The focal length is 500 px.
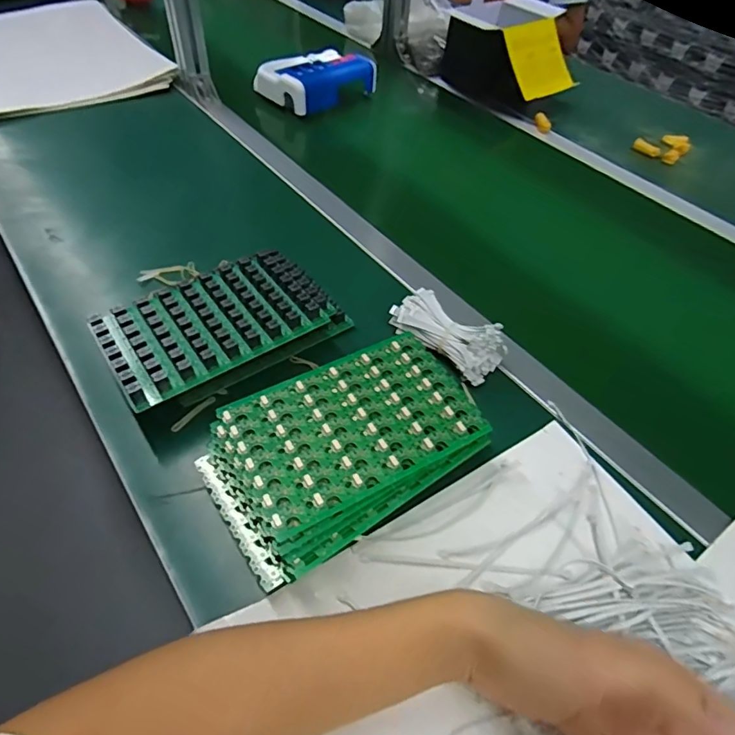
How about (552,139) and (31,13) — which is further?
(31,13)

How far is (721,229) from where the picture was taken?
757mm

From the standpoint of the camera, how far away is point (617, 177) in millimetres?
846

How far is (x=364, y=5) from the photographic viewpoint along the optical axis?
3.597ft

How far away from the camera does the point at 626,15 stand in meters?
2.020

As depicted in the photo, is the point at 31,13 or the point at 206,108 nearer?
the point at 206,108

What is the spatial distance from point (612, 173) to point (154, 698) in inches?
36.80

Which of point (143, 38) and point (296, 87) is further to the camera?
point (143, 38)

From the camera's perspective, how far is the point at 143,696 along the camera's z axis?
10.94 inches

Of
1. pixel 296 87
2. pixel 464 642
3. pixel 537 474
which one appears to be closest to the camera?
pixel 464 642

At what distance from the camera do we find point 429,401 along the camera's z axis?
0.408 m

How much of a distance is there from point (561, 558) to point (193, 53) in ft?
2.969

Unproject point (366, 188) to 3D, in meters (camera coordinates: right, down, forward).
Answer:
(-0.002, -0.473, 1.323)

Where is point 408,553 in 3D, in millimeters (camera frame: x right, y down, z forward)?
(32, 144, 386)

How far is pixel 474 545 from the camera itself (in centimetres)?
39.3

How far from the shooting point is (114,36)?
113.4cm

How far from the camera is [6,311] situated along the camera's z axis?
1513 millimetres

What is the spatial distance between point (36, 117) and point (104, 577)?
135.1 centimetres

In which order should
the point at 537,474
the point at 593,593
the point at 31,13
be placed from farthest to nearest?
1. the point at 31,13
2. the point at 537,474
3. the point at 593,593

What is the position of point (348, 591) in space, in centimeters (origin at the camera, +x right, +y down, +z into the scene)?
(-1.4, 16.2, 36.2)

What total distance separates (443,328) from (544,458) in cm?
15.4

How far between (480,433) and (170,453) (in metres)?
0.269

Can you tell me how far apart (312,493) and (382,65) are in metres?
1.030
